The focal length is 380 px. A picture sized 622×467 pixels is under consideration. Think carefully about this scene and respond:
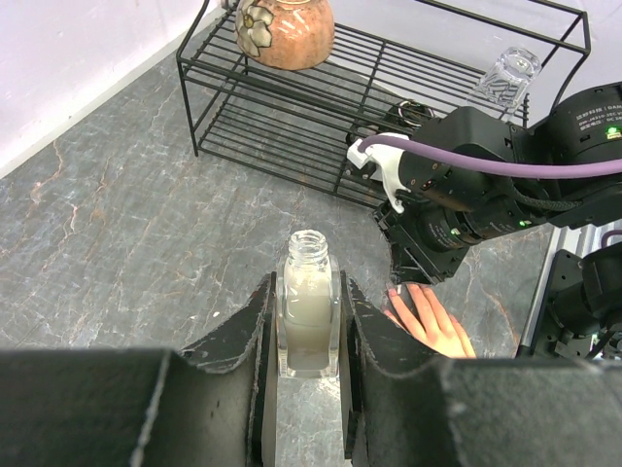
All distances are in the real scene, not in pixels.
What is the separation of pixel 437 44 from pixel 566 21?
0.186m

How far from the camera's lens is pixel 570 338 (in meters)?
0.497

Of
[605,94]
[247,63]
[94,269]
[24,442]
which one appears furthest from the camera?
[247,63]

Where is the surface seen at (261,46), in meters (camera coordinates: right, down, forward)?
(-0.065, -0.225, 0.453)

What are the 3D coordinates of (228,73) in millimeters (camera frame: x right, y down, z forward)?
(-98, -180, 423)

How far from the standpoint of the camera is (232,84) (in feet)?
2.079

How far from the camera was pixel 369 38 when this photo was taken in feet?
2.278

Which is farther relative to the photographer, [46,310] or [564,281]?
[564,281]

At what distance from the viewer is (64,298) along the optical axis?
1.469 ft

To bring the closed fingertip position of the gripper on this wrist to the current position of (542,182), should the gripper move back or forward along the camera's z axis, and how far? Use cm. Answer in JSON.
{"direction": "forward", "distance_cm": 11.5}

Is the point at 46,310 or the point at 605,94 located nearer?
the point at 605,94

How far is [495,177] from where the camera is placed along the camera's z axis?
270 millimetres

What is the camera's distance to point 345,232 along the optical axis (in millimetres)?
543

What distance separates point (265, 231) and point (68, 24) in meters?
0.394

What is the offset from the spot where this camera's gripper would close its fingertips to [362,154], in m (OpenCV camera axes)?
(0.044, -0.091, 0.196)

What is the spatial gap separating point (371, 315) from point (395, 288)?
413 millimetres

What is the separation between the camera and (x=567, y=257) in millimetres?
566

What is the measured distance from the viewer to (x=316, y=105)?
0.423m

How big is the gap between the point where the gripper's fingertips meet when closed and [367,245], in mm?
395

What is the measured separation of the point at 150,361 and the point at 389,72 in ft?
2.332

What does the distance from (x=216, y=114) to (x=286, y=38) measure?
8.09 inches

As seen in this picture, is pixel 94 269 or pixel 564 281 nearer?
pixel 94 269

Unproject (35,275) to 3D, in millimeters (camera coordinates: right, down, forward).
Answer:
(-340, 50, 455)

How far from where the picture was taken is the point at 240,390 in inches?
2.39

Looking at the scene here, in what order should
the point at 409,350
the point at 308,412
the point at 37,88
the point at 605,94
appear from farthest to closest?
the point at 37,88
the point at 308,412
the point at 605,94
the point at 409,350

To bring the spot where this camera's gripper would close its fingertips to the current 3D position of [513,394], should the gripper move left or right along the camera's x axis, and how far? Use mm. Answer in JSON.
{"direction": "right", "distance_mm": 21}

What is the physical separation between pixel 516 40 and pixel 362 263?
0.424 meters
